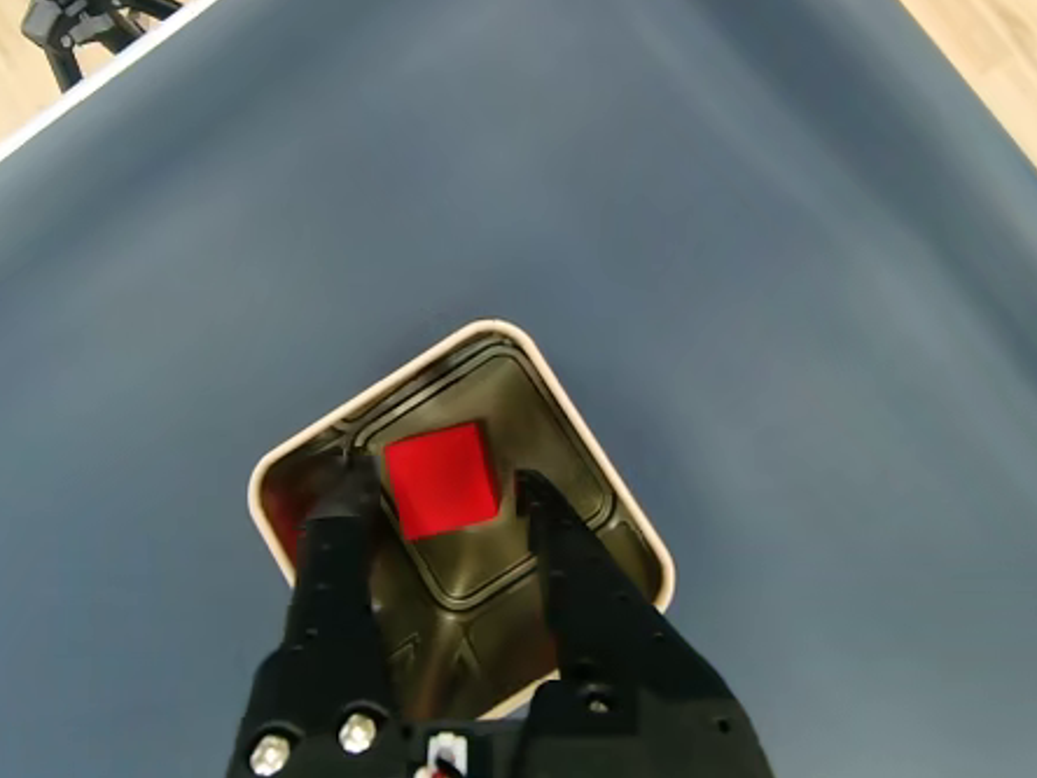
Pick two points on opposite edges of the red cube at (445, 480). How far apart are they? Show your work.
Actual size ≈ 2.7 cm
Edge pixels: (393, 494), (491, 469)
Apparent size = √((491 − 393)² + (494 − 469)²) = 101 px
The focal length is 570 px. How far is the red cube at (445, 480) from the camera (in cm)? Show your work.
Depth = focal length × actual size / apparent size = 570 × 2.7 / 101 = 15.2 cm
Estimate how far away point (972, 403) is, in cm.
17.4
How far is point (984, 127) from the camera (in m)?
0.181
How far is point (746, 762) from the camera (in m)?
0.075
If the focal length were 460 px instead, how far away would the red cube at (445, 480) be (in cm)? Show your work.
Depth = focal length × actual size / apparent size = 460 × 2.7 / 101 = 12.3 cm
